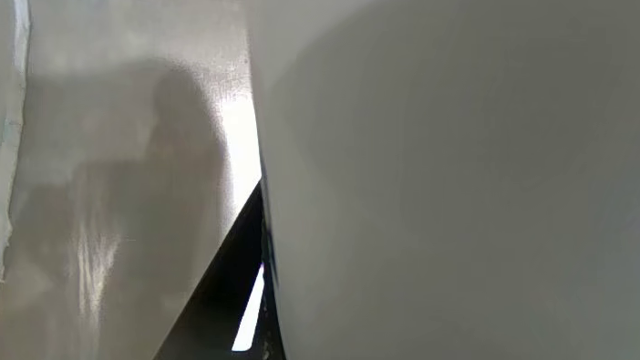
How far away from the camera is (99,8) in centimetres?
29.3

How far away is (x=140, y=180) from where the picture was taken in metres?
0.278

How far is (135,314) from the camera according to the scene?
0.266m

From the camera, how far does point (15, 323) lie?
264 mm

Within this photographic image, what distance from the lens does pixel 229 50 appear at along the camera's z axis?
0.953 feet

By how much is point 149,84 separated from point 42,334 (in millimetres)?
124

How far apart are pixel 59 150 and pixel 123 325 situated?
0.087 m

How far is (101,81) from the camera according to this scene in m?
0.286

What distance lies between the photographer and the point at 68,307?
0.873 feet

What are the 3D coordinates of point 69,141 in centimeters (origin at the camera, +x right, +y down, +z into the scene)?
(-11.6, -1.7, 28.0)

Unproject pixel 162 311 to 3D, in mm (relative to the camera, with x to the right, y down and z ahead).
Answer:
(-71, 60, 266)

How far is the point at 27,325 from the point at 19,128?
0.091 m

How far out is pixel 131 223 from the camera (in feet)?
0.899

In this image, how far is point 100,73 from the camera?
11.29 inches

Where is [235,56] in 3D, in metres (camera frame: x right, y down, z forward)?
(-0.041, -0.059, 0.289)

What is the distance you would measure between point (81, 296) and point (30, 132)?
0.264ft
